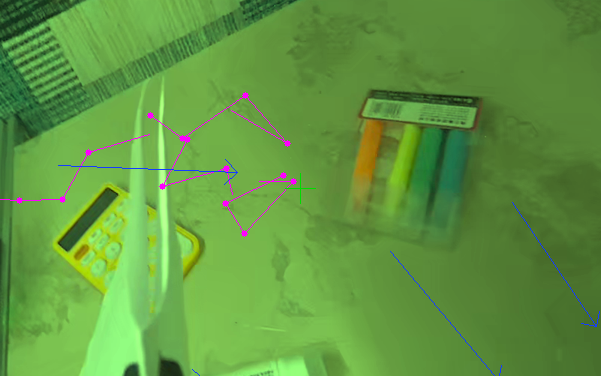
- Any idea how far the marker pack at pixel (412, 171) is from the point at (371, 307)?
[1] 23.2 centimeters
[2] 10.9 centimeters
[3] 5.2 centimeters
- [2]
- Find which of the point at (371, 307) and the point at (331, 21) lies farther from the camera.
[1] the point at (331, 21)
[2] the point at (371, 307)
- [1]
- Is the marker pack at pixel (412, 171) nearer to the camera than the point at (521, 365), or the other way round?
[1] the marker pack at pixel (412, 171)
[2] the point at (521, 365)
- [2]
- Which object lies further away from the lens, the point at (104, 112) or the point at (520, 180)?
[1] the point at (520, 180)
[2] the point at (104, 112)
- [2]
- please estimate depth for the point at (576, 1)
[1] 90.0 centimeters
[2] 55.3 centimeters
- [2]
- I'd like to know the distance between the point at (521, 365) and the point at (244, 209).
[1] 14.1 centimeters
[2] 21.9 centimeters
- [2]
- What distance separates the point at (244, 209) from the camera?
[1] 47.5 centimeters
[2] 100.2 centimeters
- [1]
